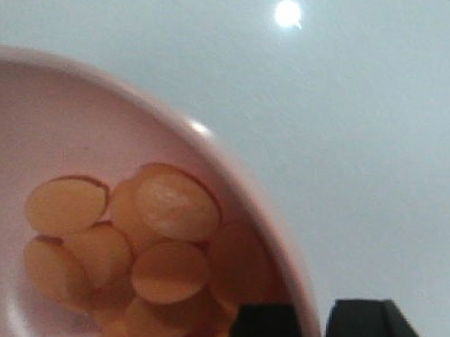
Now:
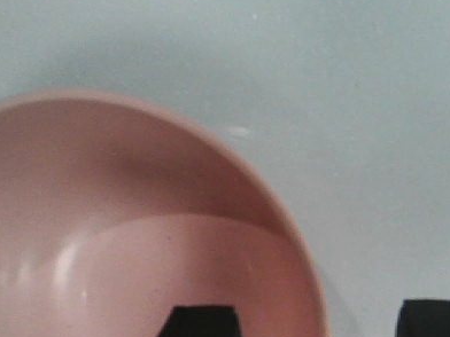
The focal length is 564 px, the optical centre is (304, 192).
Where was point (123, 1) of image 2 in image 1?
[305, 222]
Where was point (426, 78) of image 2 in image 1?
out of view
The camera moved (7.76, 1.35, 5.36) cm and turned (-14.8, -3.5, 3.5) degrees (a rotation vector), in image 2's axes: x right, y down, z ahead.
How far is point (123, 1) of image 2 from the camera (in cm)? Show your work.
In image 1: (305, 222)
Lens distortion: small
Corrected for the turn = (305, 222) rotated by (14.8, 3.5, -3.5) degrees = (337, 73)
Shift in x = 337 - 123 = 214 px
Pixels from centre = 337 - 304 = 33 px
Depth = (focal length × move right - pixels from centre × move ahead) / shift = (564 × 7.76 - 33 × 5.36) / 214 = (4376.64 - 176.88) / 214 = 4199.76 / 214 = 19.6 cm
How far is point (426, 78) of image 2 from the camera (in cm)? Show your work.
In image 1: out of view, so can't triangulate
Depth ≈ 18.9 cm
